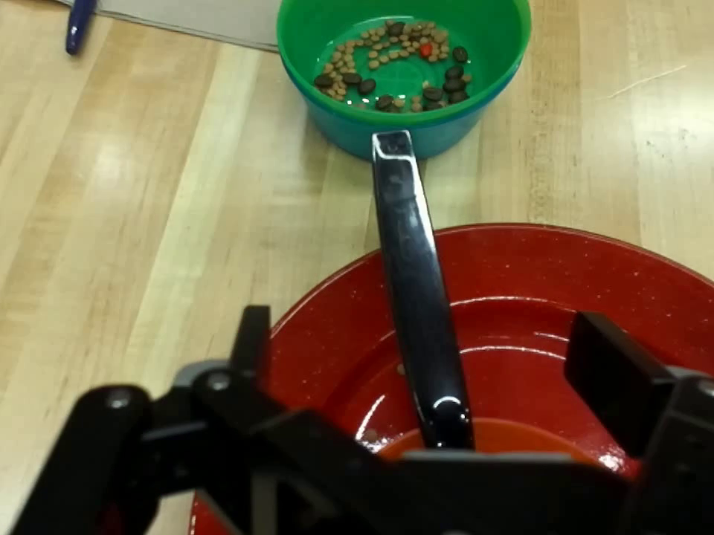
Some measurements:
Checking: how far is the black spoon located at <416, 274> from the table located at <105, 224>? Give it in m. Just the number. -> 0.188
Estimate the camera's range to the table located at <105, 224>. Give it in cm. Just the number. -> 28.8
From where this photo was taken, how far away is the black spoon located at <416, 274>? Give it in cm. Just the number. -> 18.8
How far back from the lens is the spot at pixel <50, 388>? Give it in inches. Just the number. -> 10.0
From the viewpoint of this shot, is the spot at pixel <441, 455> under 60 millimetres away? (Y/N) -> N
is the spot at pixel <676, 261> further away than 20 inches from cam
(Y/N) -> N
